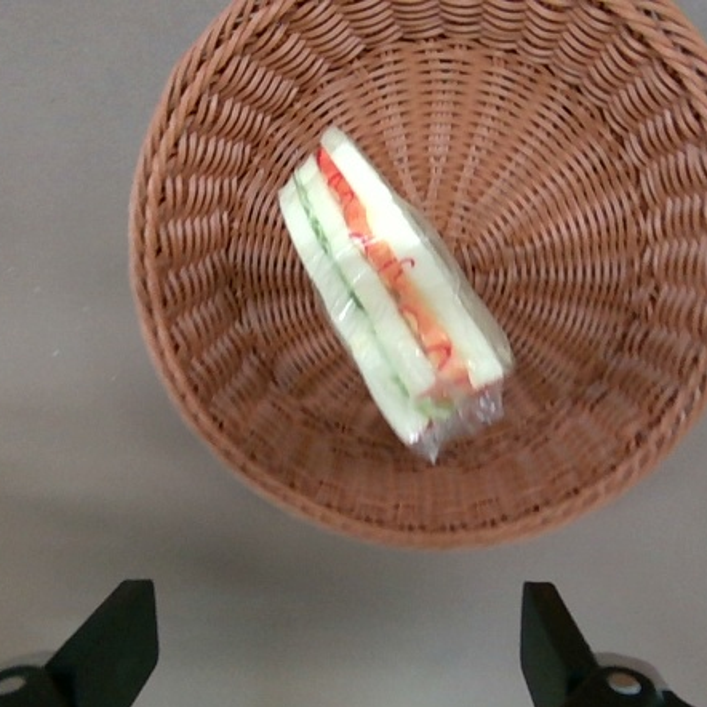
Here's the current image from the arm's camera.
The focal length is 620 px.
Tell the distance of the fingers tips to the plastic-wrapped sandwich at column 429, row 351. about 4.0 inches
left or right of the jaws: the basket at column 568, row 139 right
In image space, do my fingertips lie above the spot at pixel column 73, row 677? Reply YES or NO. YES
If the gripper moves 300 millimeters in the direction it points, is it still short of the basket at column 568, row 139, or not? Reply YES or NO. NO
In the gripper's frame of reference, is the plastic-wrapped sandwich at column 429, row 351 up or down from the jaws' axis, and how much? 2.2 inches up
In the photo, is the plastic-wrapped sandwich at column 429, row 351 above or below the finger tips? above
